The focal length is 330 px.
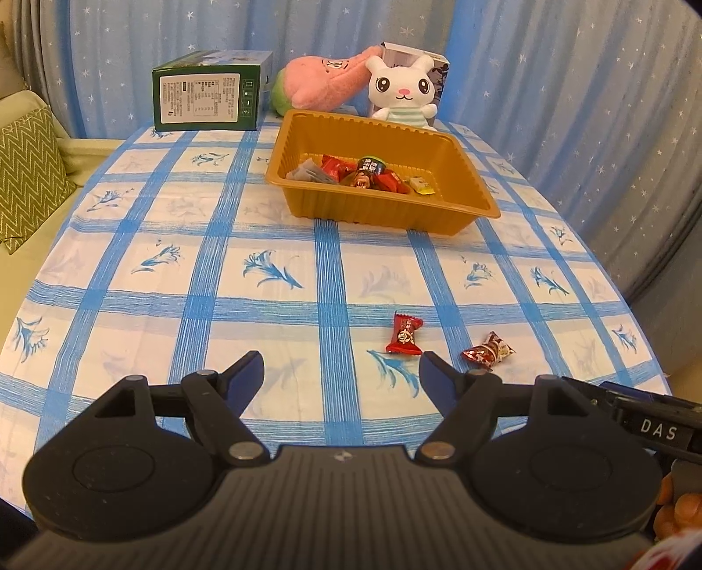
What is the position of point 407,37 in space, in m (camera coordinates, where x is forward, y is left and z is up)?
(0.627, -0.159, 0.583)

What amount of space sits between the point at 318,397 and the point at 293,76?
1.912 feet

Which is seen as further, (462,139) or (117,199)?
(462,139)

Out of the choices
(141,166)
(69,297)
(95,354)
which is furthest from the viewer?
(141,166)

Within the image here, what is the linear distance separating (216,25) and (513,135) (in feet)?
2.959

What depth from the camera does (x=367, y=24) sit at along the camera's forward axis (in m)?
0.670

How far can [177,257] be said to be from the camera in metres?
0.308

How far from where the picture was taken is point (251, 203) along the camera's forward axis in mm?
390

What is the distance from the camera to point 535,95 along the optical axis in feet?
2.270

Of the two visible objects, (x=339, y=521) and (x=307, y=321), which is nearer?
(x=339, y=521)

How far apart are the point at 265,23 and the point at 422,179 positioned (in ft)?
2.234

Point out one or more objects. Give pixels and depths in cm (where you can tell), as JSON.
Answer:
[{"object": "green zigzag cushion", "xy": [26, 176]}, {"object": "dark red-brown candy", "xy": [488, 349], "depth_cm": 27.6}, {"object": "pink plush", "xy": [320, 81], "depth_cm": 54.7}, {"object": "white rabbit plush", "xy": [402, 88], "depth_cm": 50.6}, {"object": "golden-brown plastic tray", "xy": [445, 162], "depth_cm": 48.2}, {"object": "green box", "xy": [206, 94], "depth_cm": 47.8}]

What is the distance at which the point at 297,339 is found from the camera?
0.884 ft

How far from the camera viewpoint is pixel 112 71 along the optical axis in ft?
2.505

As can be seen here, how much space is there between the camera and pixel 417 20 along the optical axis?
1.941ft

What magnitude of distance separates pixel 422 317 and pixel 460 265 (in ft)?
0.345

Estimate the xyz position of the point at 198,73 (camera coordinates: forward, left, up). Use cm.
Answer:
(44.7, 24.9, 35.4)

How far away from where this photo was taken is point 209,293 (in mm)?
285
